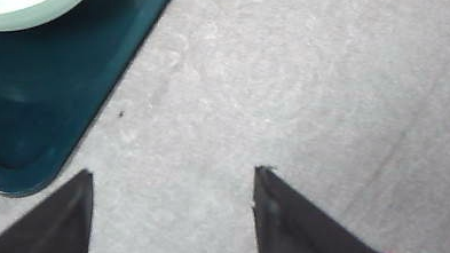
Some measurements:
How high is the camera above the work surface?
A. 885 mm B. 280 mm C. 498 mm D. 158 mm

B

